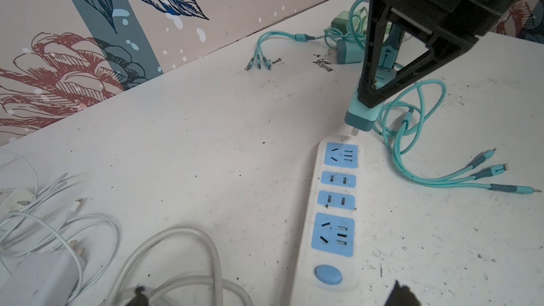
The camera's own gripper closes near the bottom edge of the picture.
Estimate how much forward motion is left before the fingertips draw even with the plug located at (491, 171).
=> 0.165 metres.
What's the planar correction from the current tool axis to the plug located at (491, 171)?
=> 0.250 metres right and 0.032 metres down.
